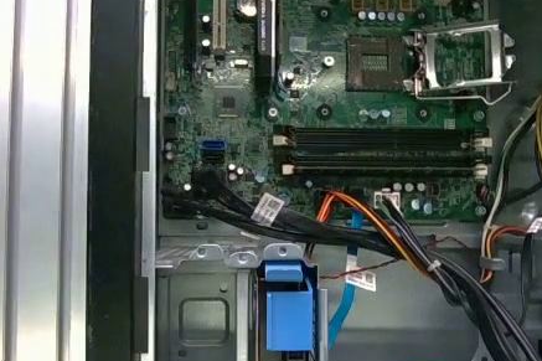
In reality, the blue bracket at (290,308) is twenty-one millimetres wide.
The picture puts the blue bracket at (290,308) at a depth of two hundred twenty millimetres.
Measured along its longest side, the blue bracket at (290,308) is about forty millimetres.
